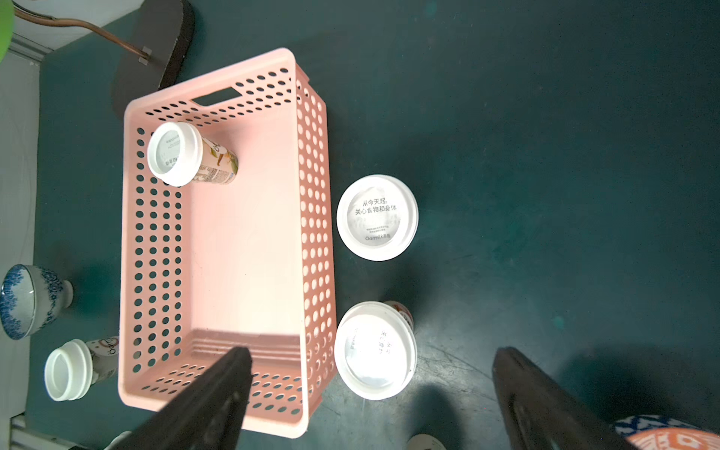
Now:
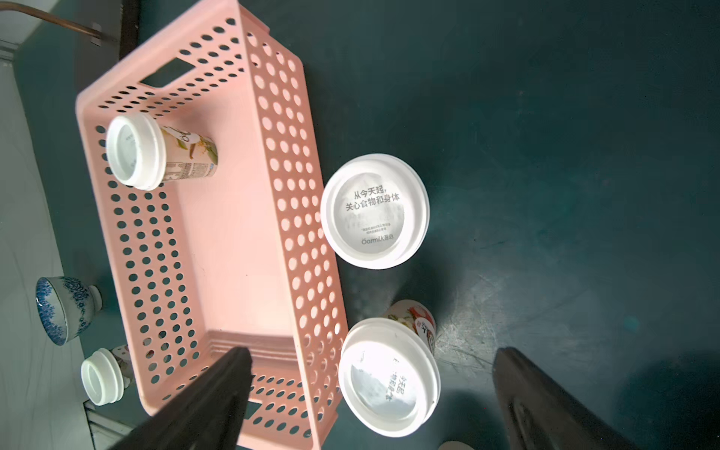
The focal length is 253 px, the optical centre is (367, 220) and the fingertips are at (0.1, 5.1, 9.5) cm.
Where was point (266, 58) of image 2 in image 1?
[305, 98]
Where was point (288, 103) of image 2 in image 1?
[314, 132]
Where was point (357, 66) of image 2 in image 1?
[368, 115]
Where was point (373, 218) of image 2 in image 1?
[376, 221]
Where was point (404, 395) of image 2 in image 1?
[388, 361]
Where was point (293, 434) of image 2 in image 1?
[281, 412]
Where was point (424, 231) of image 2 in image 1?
[412, 234]
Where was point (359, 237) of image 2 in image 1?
[363, 235]
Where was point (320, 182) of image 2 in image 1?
[329, 197]
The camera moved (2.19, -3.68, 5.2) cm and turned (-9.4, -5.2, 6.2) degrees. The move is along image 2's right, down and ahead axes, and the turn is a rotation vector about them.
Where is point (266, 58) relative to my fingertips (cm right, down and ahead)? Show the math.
Same point in image 1: (305, 98)
Lens distortion: small
Without the rotation = (305, 98) rotated by (9.4, 5.2, -6.2) degrees = (308, 52)
Disparity in x = 308 - 266 = 42 px
Pixels from centre = 308 - 367 = -59 px
Depth = (focal length · move right - pixels from centre · move ahead) / disparity = (253 · 2.19 - (-59) · 5.2) / 42 = (554.07 - (-306.8)) / 42 = 860.87 / 42 = 20.5 cm
Right of the camera ≈ -8.2 cm
Down from the camera ≈ -12.3 cm
From the fingertips = (right, down, depth) - fingertips = (-8.2, -12.3, 20.5) - (0.1, 5.1, 9.5) = (-8.3, -17.4, 11.0) cm
Is that point where the fingertips would close? no
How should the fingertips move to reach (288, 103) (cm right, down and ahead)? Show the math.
Same point in image 1: (314, 132)
Lens distortion: small
Without the rotation = (314, 132) rotated by (9.4, 5.2, -6.2) degrees = (323, 90)
Disparity in x = 323 - 288 = 35 px
Pixels from centre = 323 - 367 = -44 px
Depth = (focal length · move right - pixels from centre · move ahead) / disparity = (253 · 2.19 - (-44) · 5.2) / 35 = (554.07 - (-228.8)) / 35 = 782.87 / 35 = 22.4 cm
Right of the camera ≈ -7.0 cm
Down from the camera ≈ -9.7 cm
From the fingertips = (right, down, depth) - fingertips = (-7.0, -9.7, 22.4) - (0.1, 5.1, 9.5) = (-7.1, -14.8, 12.9) cm
Is that point where the fingertips would close? no
